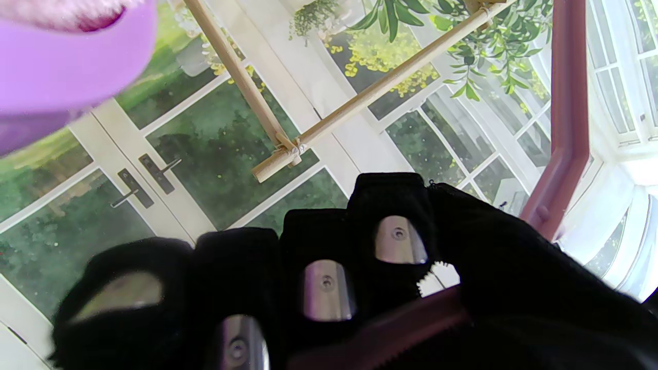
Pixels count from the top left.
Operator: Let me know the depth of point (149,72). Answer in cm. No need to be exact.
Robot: Looks like 46 cm.
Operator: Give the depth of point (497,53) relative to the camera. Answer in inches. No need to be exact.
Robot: It's roughly 23 in from the lens.
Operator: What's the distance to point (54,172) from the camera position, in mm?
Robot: Estimated at 438 mm.
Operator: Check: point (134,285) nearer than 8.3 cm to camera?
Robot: yes
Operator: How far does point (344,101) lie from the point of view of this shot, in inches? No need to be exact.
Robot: 20 in.
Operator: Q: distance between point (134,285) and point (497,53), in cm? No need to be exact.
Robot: It's about 75 cm.
